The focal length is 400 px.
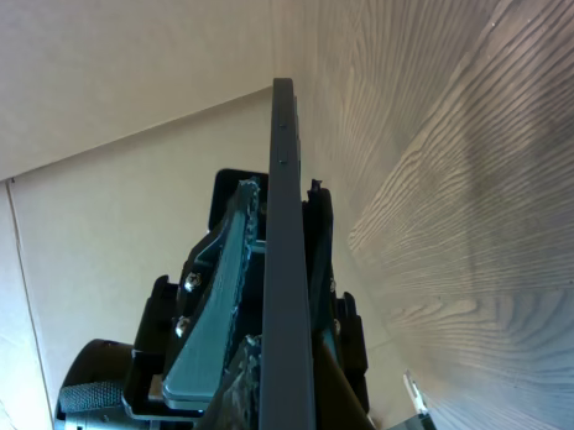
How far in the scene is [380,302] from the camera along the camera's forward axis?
0.796 meters

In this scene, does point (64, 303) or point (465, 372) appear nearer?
point (465, 372)

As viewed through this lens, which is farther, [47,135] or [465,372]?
[47,135]

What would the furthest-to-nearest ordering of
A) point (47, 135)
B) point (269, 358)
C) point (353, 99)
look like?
point (47, 135)
point (353, 99)
point (269, 358)

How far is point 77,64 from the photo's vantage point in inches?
25.31

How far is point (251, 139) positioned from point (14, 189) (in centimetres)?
57.5

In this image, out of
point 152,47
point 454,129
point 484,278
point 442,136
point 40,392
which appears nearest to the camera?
point 454,129

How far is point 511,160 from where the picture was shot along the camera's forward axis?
260 mm

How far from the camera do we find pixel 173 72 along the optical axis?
74.3 cm

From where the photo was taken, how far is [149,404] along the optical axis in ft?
0.535

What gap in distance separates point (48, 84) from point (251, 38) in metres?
0.350

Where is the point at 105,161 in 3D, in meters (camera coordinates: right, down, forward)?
(-0.433, -0.129, 0.971)

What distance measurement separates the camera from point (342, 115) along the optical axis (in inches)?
21.78

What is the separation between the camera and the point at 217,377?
0.458 ft

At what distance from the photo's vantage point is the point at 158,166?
0.965m

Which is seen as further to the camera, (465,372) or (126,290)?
(126,290)

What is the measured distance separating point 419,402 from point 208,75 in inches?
30.58

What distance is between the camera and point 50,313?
892 mm

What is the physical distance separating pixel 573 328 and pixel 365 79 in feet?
0.974

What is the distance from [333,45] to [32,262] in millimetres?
836

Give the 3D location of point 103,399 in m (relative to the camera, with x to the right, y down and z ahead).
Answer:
(-0.098, 0.099, 0.216)

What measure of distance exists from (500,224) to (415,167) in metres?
0.120

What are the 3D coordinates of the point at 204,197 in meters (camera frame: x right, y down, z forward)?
(-0.191, -0.042, 0.943)
